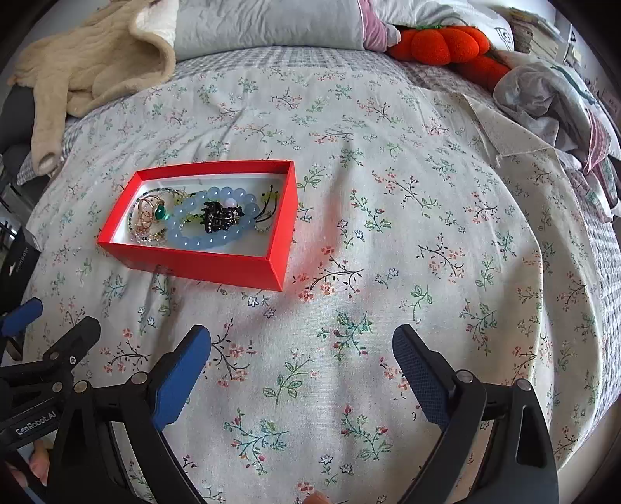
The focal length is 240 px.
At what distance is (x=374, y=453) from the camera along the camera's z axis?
0.424 feet

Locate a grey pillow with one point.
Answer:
(268,23)

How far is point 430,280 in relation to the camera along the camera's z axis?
19.4 cm

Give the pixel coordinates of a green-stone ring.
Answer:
[159,211]

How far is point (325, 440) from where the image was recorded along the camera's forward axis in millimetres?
137

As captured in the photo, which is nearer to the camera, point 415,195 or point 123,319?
point 123,319

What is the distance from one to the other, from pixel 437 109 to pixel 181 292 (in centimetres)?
49.9

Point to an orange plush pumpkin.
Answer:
(443,40)

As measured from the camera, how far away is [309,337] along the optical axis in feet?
0.581

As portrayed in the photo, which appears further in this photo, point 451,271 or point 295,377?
point 451,271

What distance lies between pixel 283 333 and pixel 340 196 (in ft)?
0.476

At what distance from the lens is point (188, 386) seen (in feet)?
0.247

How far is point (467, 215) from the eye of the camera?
224 mm

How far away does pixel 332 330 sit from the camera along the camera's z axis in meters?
0.181

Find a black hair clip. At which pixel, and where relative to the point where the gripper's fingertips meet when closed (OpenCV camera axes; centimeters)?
(219, 216), offset (-6.4, -7.0, 3.7)

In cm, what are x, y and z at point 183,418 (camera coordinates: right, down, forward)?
(-9.3, 12.0, 13.8)

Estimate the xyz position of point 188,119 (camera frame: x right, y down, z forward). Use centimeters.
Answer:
(-22.2, -27.5, 36.1)

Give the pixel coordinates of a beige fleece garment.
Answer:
[92, 73]

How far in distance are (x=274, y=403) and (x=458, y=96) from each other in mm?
565

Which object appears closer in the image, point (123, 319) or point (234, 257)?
point (234, 257)

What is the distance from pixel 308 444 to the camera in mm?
135

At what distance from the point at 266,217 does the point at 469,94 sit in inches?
22.31
